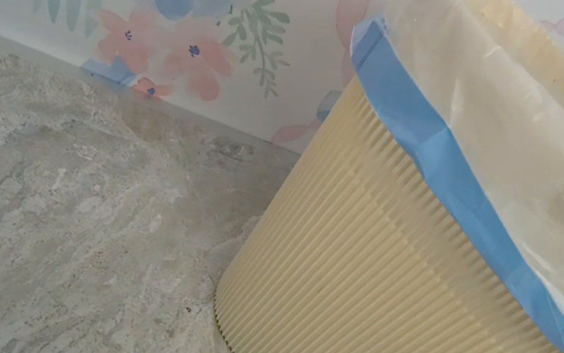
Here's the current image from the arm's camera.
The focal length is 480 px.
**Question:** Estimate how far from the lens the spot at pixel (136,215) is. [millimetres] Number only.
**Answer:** 436

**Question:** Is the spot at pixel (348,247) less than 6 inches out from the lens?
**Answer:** No

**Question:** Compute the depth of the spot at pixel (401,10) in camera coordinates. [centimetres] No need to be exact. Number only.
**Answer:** 25

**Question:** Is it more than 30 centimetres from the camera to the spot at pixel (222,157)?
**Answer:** Yes

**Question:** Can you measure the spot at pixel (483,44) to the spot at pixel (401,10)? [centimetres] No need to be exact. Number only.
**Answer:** 5

